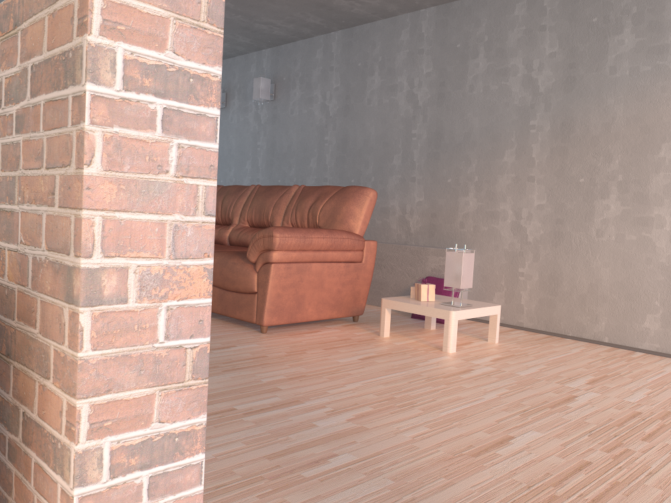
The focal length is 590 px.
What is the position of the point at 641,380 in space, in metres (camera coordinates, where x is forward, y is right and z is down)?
(2.97, 1.53, 0.65)

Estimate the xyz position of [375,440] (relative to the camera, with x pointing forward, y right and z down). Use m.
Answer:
(1.97, 0.13, 0.63)

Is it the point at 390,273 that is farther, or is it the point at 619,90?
the point at 390,273

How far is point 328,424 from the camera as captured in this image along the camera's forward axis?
2094 mm

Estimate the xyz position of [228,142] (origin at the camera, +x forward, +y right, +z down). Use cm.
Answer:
(682, -123, -125)

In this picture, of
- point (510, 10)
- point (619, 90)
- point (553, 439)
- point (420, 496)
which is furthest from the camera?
point (510, 10)

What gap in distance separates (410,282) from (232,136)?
10.2 feet

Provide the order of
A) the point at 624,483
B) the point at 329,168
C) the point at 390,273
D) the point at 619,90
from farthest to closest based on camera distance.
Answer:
the point at 329,168 > the point at 390,273 > the point at 619,90 > the point at 624,483

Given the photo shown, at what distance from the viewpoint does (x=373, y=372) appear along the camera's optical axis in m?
2.85

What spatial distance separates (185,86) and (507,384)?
233 cm

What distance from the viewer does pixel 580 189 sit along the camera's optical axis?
3.96 m

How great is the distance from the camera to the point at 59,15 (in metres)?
0.81

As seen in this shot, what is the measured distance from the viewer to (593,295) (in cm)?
390

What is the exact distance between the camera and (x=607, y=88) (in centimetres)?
384

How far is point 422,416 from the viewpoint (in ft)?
7.36

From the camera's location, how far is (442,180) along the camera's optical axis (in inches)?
187

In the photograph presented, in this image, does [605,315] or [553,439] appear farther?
[605,315]

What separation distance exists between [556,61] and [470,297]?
5.88 ft

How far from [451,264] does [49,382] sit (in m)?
2.93

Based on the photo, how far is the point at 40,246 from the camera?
860 millimetres

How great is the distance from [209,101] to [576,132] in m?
3.64

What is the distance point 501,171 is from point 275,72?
9.55ft

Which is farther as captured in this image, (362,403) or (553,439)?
(362,403)
